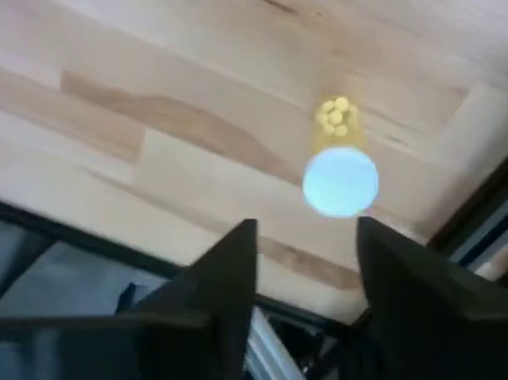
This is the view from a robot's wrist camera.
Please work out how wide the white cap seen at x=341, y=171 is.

roughly 2.7cm

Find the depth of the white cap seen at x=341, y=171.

roughly 13.5cm

